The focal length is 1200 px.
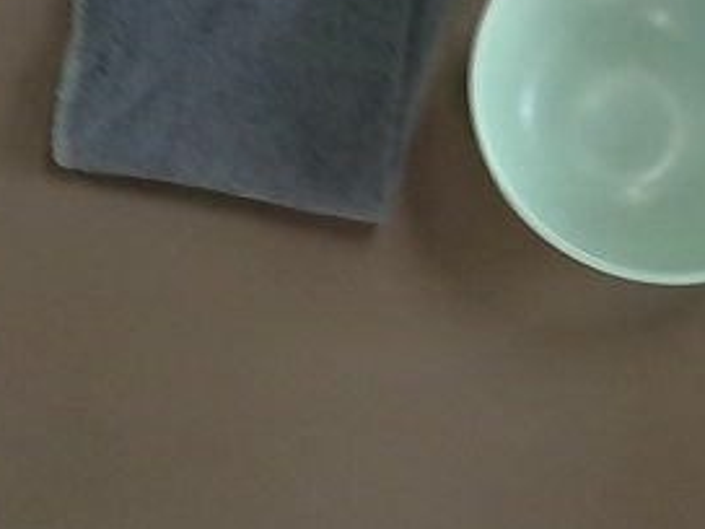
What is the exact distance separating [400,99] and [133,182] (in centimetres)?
10.2

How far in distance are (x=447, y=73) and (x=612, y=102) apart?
0.062 m

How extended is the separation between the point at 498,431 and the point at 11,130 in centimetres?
20.8

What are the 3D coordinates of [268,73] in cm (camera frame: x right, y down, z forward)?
(-3.1, -7.0, 43.6)

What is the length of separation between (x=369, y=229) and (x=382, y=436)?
7.5 cm

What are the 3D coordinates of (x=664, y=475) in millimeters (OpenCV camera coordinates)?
(114, 77, 440)

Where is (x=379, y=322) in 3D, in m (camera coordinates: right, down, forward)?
(0.010, 0.021, 0.439)

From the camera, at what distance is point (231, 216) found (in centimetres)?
43.9

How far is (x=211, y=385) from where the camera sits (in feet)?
1.421

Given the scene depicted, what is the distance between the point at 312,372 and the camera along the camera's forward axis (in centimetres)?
43.6

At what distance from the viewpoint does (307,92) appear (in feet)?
1.432

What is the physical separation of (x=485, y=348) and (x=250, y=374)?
0.086m

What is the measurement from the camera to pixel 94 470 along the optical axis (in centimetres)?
42.8

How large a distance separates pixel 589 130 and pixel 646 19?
0.045m

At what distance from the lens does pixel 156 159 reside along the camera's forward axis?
0.430 m

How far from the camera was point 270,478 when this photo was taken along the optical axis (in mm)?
432

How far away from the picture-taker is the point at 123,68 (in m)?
0.434

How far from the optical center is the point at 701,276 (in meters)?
0.412
